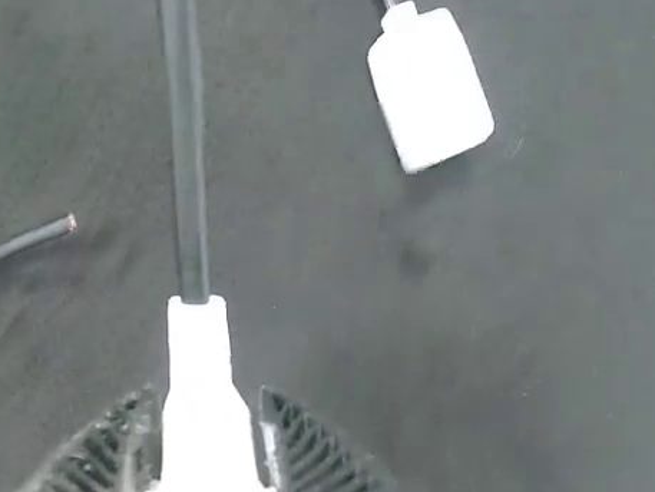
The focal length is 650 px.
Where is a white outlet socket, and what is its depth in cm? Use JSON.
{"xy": [430, 85], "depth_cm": 24.2}
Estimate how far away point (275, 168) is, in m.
0.244
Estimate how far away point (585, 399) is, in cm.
28.4
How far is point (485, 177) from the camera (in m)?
0.266
